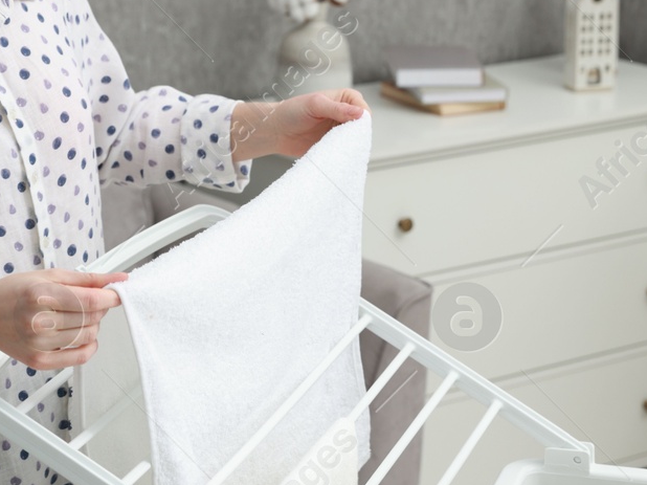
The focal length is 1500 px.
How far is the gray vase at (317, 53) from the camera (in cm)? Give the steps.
Edge pixels: (326, 8), (326, 89)
Actual size ≈ 14.7 cm
Size in the image = 89 − 8 = 81 px
Distance from the camera = focal length × actual size / size in the image = 1500 × 14.7 / 81 = 272.2 cm
